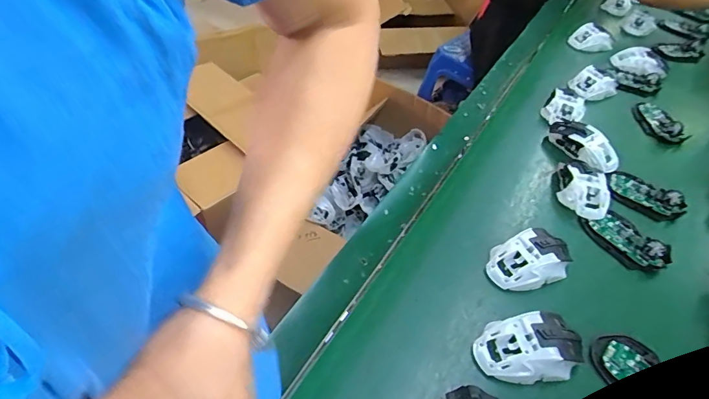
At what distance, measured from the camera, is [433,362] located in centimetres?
45.7

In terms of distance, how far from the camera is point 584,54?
96.1 cm

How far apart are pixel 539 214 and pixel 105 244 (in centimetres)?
56.7

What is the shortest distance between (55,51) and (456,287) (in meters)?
0.476

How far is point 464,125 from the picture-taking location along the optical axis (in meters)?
0.734

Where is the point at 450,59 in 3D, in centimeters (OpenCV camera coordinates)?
(32.0, -46.5, 146.5)

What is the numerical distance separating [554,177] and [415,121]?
488 mm

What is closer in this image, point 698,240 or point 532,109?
point 698,240

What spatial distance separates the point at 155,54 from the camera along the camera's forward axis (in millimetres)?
138

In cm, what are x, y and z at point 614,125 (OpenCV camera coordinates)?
(45.8, -12.9, 77.2)

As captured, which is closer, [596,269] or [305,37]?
[305,37]

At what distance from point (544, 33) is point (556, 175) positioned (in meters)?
0.483

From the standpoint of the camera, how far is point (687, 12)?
3.350ft

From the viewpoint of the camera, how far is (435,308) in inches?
19.73

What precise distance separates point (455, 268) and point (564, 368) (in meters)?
0.158

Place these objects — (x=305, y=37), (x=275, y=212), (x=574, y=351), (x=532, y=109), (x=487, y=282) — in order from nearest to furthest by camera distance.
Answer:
(x=275, y=212)
(x=305, y=37)
(x=574, y=351)
(x=487, y=282)
(x=532, y=109)

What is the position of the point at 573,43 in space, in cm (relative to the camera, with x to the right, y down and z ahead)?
(48.2, -34.2, 96.6)

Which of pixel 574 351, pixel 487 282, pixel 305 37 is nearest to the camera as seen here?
pixel 305 37

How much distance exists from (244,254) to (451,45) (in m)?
1.380

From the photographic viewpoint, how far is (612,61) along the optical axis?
3.008 feet

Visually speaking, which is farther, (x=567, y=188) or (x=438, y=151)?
(x=438, y=151)

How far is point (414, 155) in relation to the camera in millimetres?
1095

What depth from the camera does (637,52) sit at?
904 mm
